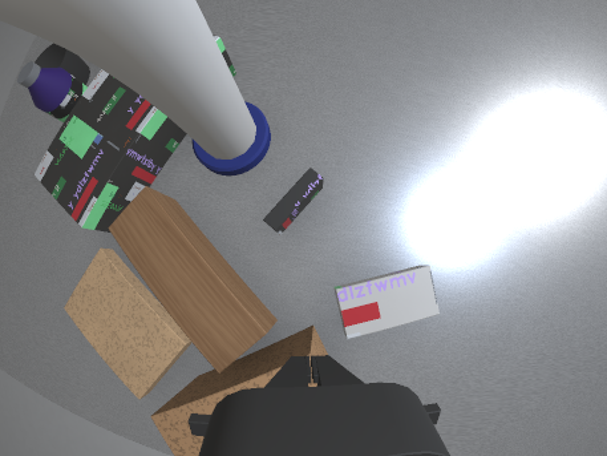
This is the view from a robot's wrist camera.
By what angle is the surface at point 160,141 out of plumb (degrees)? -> 0°
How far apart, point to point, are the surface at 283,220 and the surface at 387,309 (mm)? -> 130 millimeters
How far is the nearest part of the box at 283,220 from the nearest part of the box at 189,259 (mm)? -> 61 millimeters
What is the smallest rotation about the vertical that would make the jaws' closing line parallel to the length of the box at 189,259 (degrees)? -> 49°
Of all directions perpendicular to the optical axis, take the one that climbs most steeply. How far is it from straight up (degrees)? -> 82°
